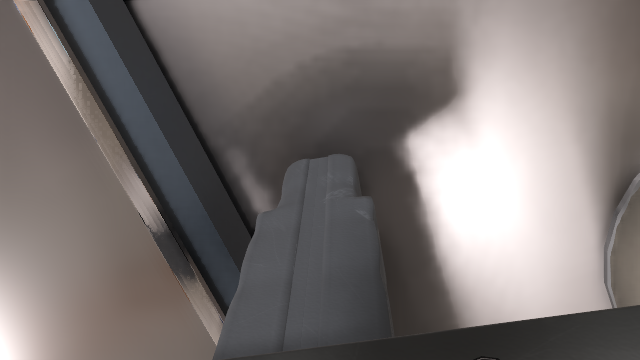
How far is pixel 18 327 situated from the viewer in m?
0.162

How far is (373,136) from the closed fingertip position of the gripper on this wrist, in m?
0.027

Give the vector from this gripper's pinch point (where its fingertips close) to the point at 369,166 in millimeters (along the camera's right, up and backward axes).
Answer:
(15, 8, -15)

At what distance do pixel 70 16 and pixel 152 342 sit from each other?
9.0 centimetres

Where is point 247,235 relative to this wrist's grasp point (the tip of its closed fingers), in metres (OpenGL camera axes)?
(-0.027, -0.015, -0.011)

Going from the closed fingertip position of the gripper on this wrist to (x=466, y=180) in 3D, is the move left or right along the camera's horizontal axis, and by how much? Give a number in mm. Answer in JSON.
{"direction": "right", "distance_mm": 49}

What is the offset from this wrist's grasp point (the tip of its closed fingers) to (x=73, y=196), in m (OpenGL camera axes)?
(-0.065, 0.000, 0.036)

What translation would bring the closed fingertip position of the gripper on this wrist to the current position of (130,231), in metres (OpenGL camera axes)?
(-0.051, -0.010, 0.034)

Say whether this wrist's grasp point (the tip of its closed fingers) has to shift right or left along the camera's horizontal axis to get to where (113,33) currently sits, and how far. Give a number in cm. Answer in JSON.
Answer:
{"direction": "left", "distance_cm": 5.9}

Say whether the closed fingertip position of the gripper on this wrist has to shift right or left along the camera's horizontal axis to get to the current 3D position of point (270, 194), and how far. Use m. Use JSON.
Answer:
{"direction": "left", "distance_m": 0.019}

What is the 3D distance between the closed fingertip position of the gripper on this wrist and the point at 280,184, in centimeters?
2.4

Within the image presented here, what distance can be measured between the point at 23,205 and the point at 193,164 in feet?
0.157

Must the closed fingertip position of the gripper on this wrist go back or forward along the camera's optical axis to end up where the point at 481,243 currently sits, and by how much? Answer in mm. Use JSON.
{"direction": "forward", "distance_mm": 21}

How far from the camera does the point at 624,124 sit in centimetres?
19.2

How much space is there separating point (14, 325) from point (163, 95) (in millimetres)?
78

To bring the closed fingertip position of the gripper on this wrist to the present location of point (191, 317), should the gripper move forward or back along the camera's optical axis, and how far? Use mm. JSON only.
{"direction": "back", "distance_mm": 27}

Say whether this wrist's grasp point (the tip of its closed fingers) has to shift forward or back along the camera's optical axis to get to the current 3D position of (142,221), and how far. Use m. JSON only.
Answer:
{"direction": "back", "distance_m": 0.035}

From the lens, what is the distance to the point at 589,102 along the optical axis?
19.1 cm

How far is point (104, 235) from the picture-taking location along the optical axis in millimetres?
152

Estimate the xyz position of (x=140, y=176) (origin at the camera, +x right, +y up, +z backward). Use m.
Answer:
(-0.047, 0.001, -0.152)
